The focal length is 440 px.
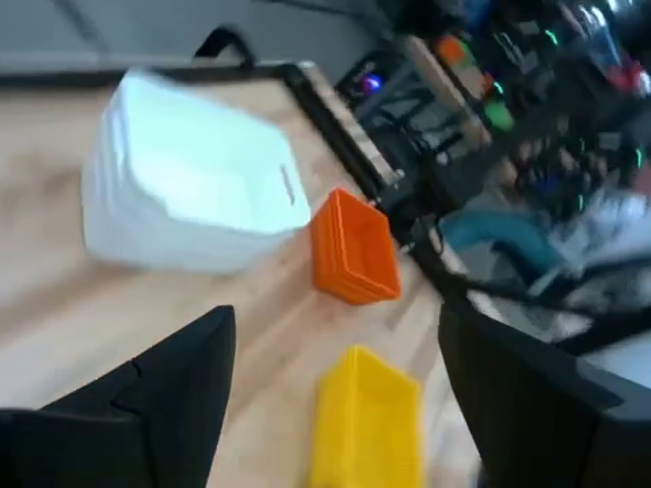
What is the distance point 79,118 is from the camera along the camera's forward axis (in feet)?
1.544

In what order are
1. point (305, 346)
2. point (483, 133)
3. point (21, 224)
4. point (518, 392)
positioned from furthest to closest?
point (483, 133) → point (305, 346) → point (21, 224) → point (518, 392)

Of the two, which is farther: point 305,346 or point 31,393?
point 305,346

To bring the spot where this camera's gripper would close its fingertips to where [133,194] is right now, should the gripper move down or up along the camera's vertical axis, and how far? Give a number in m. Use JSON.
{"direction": "up", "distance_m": 0.062}

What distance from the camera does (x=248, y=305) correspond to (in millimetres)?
515

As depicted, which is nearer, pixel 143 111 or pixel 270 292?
pixel 143 111

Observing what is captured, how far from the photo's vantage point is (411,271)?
0.849 m

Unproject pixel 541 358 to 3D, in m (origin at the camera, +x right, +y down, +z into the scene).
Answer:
(0.036, 0.019, 0.076)

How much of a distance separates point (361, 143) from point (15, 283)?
2.508 ft

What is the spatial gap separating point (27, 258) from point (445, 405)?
24.16 inches

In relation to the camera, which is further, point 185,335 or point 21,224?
point 21,224

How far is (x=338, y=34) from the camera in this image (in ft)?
12.660

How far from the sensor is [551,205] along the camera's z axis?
263.8 cm

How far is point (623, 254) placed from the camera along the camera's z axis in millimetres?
3121

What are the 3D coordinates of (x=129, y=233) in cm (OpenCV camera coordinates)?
(-18.4, -0.9, 39.9)

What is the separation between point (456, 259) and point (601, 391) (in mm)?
1001

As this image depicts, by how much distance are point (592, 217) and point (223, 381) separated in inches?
118.65

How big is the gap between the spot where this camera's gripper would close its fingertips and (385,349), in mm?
580

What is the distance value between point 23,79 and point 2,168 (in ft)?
0.380

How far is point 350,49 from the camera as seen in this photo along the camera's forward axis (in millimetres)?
3851

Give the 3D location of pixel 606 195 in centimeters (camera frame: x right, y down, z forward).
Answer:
(158.8, -27.2, 258.1)

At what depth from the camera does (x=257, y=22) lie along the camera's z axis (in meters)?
2.861

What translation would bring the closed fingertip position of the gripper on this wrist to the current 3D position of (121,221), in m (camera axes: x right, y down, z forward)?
(-0.190, -0.041, 0.279)

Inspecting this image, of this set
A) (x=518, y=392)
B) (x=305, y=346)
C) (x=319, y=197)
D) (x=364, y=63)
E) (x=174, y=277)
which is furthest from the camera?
(x=364, y=63)

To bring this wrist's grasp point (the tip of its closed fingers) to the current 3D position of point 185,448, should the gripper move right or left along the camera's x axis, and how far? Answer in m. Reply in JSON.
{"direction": "left", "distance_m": 0.026}

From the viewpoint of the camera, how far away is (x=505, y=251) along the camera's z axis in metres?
2.870

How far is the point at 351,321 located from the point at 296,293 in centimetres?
10.5
